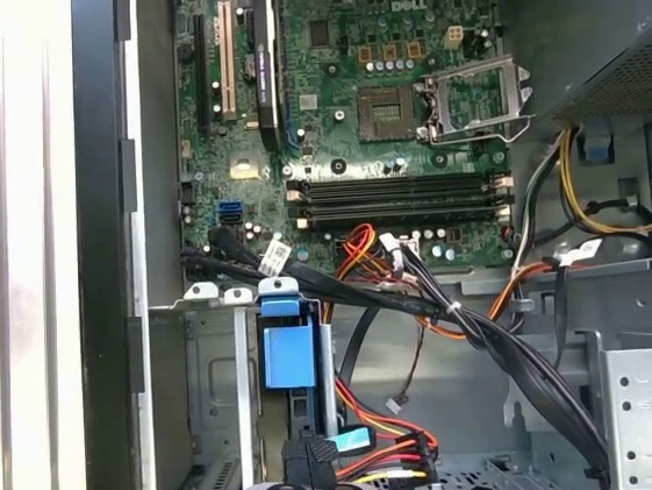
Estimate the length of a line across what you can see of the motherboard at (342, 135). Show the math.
Real size ≈ 23.3 cm
Endpoints: (180, 135), (501, 135)
Apparent size = 501 − 180 = 321 px
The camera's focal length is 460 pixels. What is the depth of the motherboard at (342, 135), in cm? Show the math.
Distance = focal length × real size / apparent size = 460 × 23.3 / 321 = 33.4 cm
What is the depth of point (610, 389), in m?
0.189
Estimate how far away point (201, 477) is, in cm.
32.5
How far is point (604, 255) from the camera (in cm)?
24.0
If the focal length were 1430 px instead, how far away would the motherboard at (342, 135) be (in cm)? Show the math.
Distance = focal length × real size / apparent size = 1430 × 23.3 / 321 = 103.8 cm
